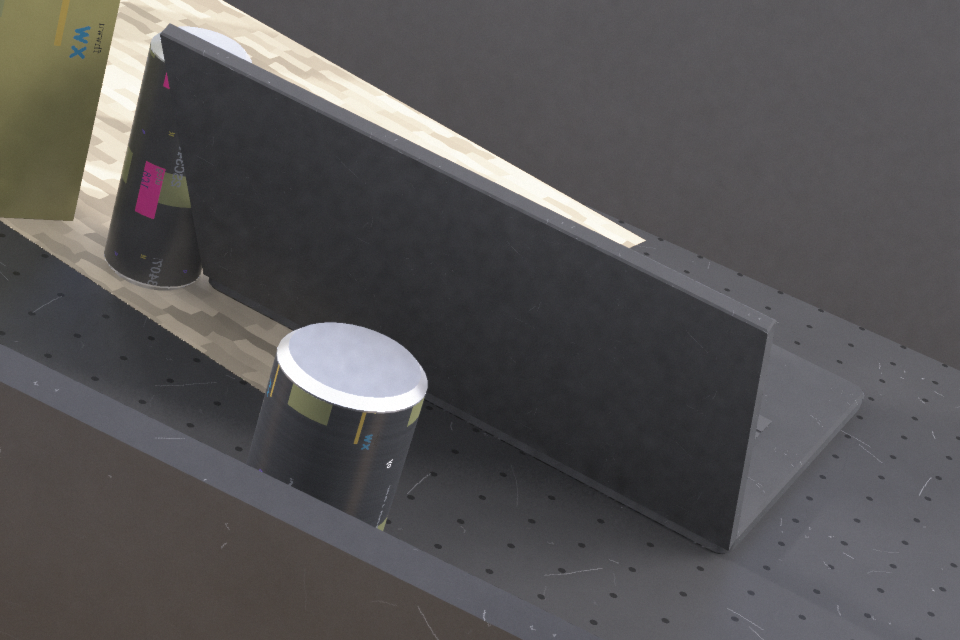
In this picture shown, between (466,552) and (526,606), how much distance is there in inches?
13.58

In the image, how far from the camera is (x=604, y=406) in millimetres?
1113

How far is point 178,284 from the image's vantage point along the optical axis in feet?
4.04

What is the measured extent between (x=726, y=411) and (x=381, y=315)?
20.4cm

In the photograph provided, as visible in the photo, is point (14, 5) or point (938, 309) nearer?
point (14, 5)

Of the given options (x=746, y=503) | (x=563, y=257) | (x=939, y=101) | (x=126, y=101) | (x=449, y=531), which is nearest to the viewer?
(x=563, y=257)

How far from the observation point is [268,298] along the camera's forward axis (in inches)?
48.23

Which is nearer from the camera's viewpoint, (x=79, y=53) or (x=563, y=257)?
(x=563, y=257)

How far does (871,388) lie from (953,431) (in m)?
0.05

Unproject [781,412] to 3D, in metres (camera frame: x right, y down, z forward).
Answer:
(0.167, 0.051, 1.279)

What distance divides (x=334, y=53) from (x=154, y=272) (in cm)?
69.5

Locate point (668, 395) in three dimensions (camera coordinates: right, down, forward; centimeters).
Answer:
(8.7, 3.5, 107.2)

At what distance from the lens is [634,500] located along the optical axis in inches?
45.95

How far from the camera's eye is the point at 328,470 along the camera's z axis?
0.97m

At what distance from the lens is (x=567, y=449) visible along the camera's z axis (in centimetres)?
116.6

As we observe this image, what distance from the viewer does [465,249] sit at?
3.527ft

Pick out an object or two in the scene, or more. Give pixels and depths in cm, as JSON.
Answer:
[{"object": "laptop", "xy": [498, 302], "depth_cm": 109.5}]

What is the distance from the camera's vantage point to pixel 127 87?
143.5 centimetres
